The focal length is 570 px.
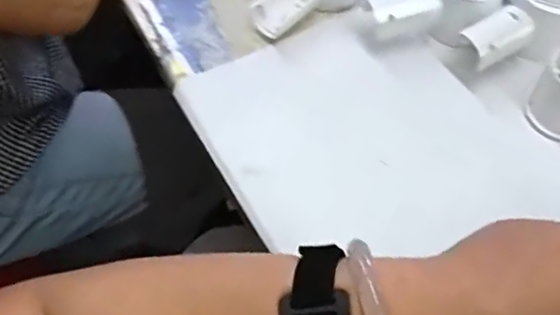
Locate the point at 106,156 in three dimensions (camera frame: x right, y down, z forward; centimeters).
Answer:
(-19.3, -0.1, 63.9)

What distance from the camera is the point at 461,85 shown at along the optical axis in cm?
46.2

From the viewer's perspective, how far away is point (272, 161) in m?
0.446

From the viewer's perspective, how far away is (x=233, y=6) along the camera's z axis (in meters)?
0.509

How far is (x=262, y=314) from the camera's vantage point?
291 millimetres

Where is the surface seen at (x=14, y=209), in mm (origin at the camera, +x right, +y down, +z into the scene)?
(-291, 57, 631)

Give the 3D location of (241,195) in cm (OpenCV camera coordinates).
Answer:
(-2.9, 2.8, 42.5)

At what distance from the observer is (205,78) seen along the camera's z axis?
0.471 m

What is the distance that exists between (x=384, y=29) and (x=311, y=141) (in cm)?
10.8

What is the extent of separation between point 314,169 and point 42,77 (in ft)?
1.176

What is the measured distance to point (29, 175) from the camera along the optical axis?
630 mm

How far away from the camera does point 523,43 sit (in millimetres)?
440

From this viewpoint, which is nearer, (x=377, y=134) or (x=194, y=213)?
(x=377, y=134)

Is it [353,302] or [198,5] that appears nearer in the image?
[353,302]

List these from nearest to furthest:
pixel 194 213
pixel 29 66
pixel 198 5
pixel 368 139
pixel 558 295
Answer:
pixel 558 295 < pixel 368 139 < pixel 198 5 < pixel 29 66 < pixel 194 213

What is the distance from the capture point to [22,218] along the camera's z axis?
2.056ft

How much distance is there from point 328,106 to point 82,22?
24.1 cm

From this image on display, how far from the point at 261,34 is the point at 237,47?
2.3 cm

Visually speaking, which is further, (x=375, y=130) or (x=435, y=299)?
(x=375, y=130)

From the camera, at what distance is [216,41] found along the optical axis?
49.4cm

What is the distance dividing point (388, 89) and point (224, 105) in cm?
13.5

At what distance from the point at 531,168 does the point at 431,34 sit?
0.142 metres

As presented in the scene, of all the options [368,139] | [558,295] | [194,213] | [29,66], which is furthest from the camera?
[194,213]
